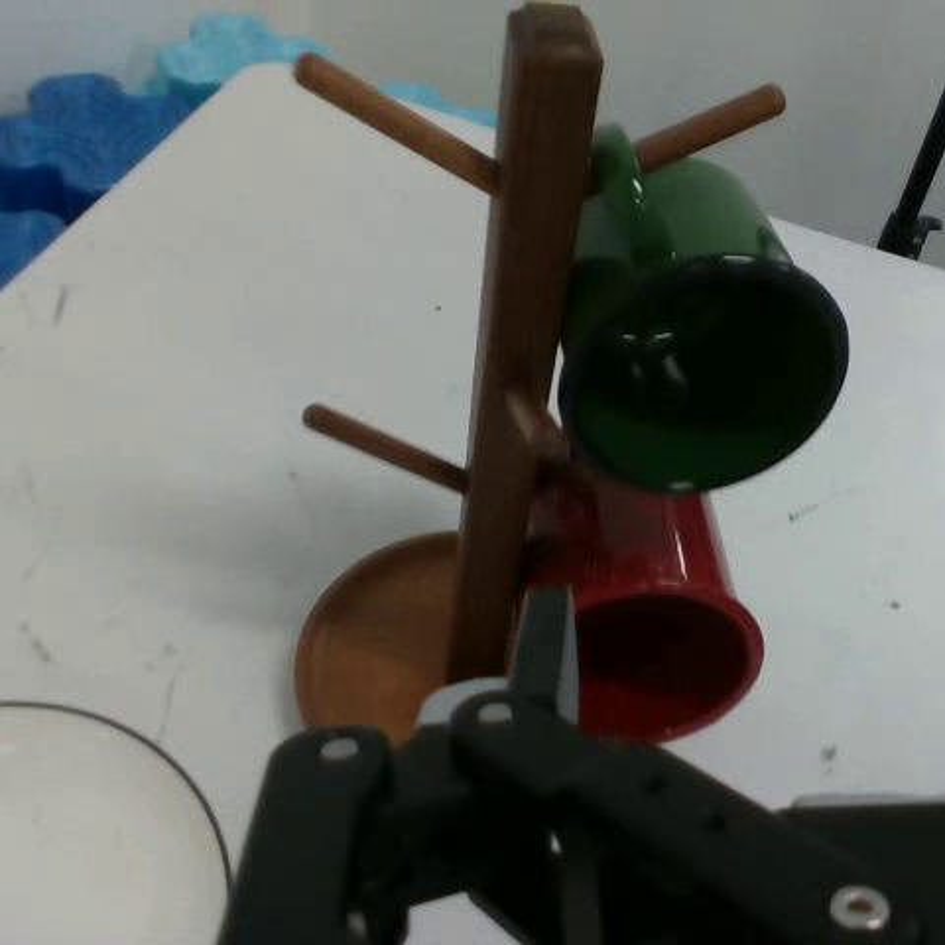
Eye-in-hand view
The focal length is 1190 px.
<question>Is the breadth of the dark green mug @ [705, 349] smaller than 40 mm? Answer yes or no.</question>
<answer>No</answer>
